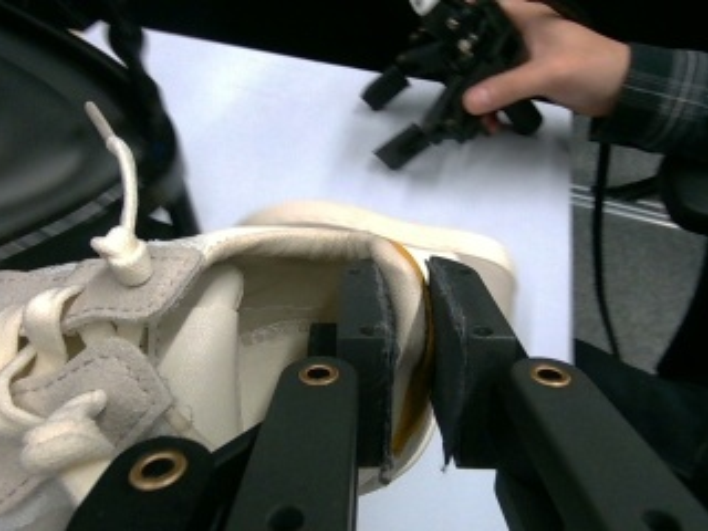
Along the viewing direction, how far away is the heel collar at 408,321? 97 mm
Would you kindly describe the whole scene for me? A black gripper is holding the back of a cream and grey lace-up shoe above or on a white table. Across the table, a person's hand holds another black mechanical device. Grey flooring and some dark items are visible around the table.
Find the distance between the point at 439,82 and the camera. 466 mm
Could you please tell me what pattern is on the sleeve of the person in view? The dark sleeve has a plaid pattern of thin, lighter lines.
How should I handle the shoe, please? Hold it firmly but gently by the heel, without crushing the padded fabric, and keep the laces clear of the gripper.
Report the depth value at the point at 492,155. 407 mm
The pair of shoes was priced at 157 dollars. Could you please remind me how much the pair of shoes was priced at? The pair of shoes was priced at 157 dollars.
